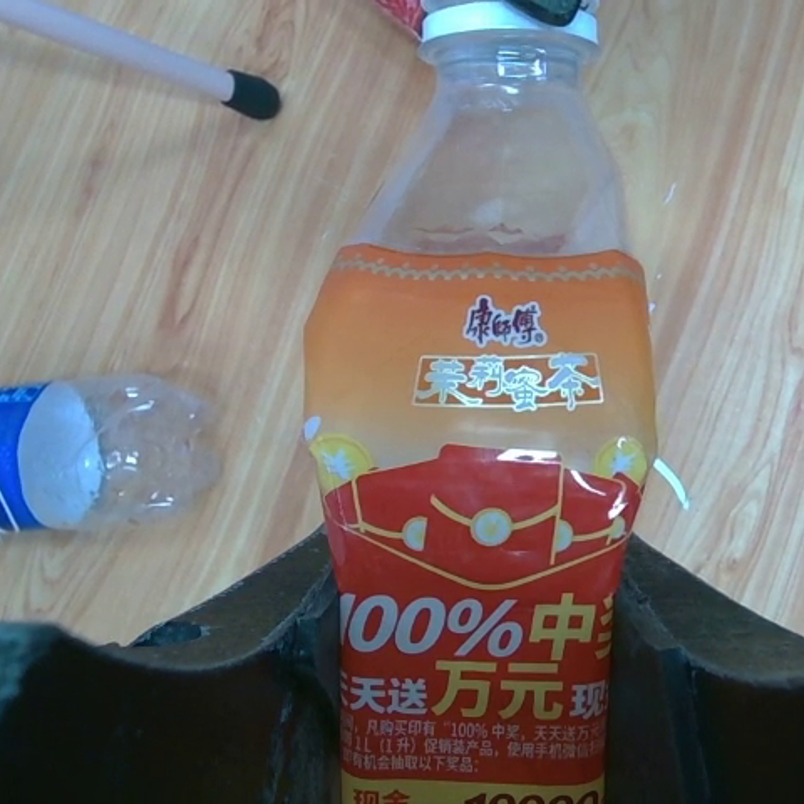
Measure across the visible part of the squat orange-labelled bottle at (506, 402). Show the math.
Actual size ≈ 4.5 cm
Edges: (305, 402), (654, 402)
Apparent size = 654 - 305 = 349 px
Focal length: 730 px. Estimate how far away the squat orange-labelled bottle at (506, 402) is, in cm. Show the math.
Distance from the camera = focal length · actual size / apparent size = 730 · 4.5 / 349 = 9.4 cm
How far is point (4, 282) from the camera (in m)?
0.385
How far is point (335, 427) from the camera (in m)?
0.091
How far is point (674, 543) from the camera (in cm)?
29.6
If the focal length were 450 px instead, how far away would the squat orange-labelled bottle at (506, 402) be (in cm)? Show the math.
Distance from the camera = focal length · actual size / apparent size = 450 · 4.5 / 349 = 5.8 cm
